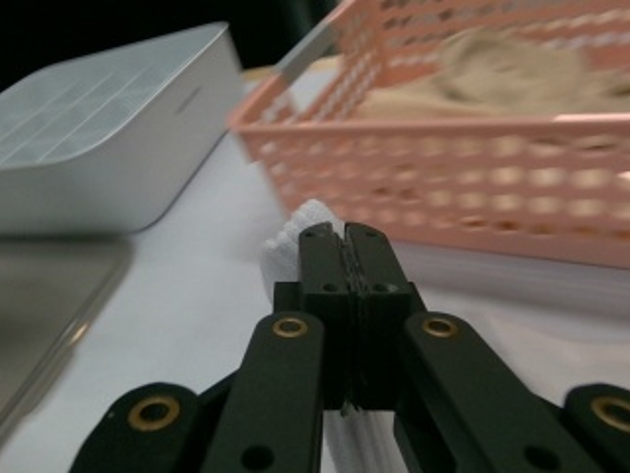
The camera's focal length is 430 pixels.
The spot at pixel 583,186 — depth?
[a] 0.309 meters
[b] 0.170 meters
=> b
What's the depth of the spot at pixel 132,38 in this frame?
[a] 1.300 meters
[b] 0.785 meters
=> a
What's the camera depth reading for the spot at pixel 188,231?
[a] 0.074 meters
[b] 0.319 meters
[c] 0.665 meters
[d] 0.153 meters
=> b
Based on this photo, what's the distance between the spot at pixel 62,345 and the spot at pixel 571,416?
[a] 0.501 meters
[b] 0.287 meters
=> b
Tell me the distance from the viewpoint to the spot at pixel 560,32.
[a] 0.610 meters
[b] 1.220 meters
[c] 0.305 meters
[d] 0.153 meters
=> c
Say whether the spot at pixel 62,345 is located less than 0.6 meters from the camera that shot this.
[a] Yes
[b] No
=> a
How far off is the spot at pixel 571,416 from whoever took this picture?
[a] 0.057 meters
[b] 0.029 meters
[c] 0.113 meters
[d] 0.015 meters
=> a
